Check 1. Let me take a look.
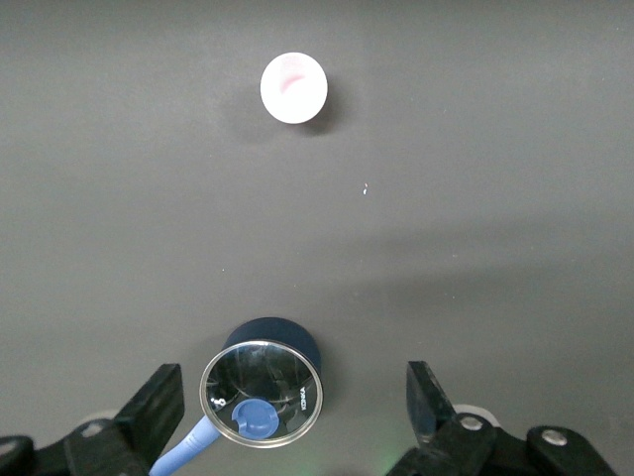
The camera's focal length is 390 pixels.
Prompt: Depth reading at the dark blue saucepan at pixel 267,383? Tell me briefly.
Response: Maybe 55.3 cm.

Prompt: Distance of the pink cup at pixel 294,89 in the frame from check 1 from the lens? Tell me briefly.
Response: It's roughly 46.4 cm from the lens.

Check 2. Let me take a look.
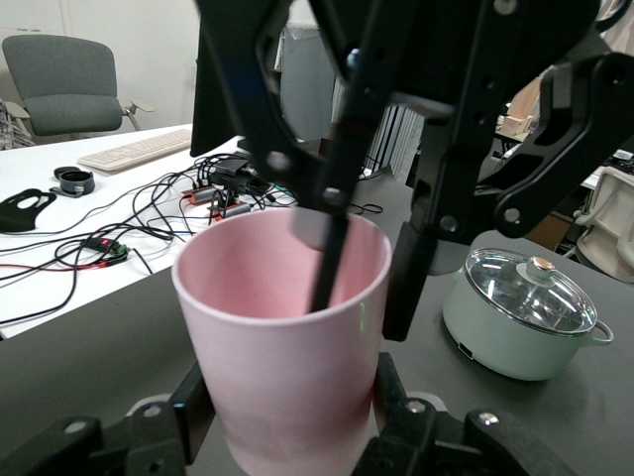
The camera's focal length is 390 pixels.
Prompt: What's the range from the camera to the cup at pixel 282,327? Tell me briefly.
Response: Depth: 9.1 cm.

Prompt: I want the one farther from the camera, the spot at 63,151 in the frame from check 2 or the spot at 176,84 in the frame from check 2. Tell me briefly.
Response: It's the spot at 176,84 in the frame from check 2.

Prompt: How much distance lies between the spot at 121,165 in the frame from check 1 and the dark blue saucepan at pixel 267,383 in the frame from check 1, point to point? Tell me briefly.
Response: Best guess: 37.4 cm.

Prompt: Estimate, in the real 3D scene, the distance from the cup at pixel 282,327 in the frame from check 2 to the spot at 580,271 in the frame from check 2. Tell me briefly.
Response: It's about 124.8 cm.

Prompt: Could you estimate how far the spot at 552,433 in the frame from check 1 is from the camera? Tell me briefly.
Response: Estimated at 9.7 cm.

